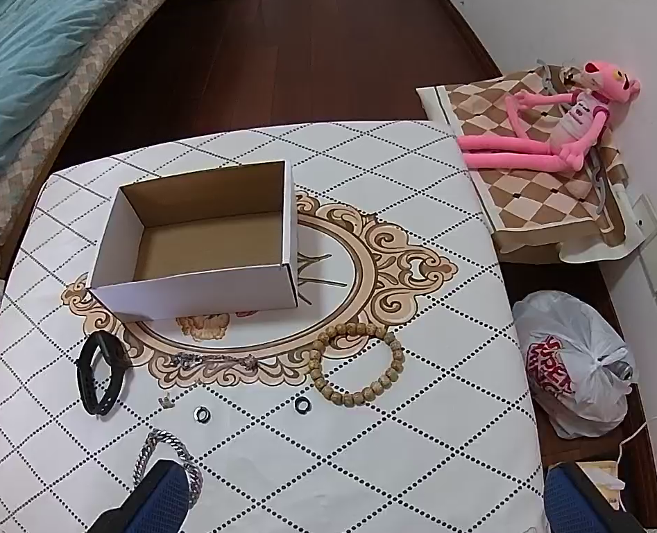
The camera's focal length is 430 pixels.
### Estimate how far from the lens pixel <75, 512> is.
The depth is 29.1 cm.

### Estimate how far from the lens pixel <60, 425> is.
The depth is 33.8 cm.

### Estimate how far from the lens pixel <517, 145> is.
The depth is 81.1 cm.

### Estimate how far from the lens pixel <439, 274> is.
The depth is 40.3 cm.

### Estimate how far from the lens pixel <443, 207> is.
The depth is 45.0 cm.

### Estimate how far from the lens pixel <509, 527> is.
The depth is 27.0 cm.

